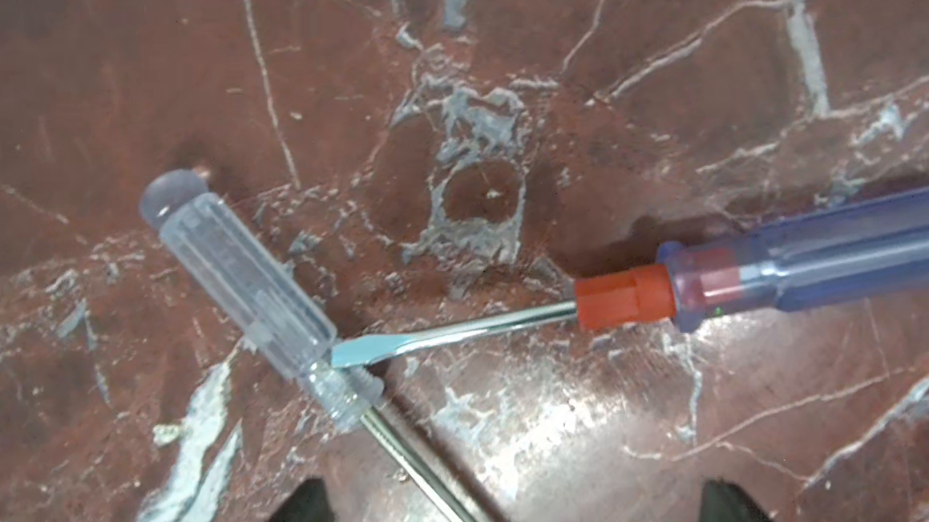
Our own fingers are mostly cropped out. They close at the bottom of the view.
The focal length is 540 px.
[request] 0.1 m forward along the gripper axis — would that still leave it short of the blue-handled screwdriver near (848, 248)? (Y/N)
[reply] N
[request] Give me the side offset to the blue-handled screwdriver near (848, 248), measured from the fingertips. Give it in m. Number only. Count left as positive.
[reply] -0.075
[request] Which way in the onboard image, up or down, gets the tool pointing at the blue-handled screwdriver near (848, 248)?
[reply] up
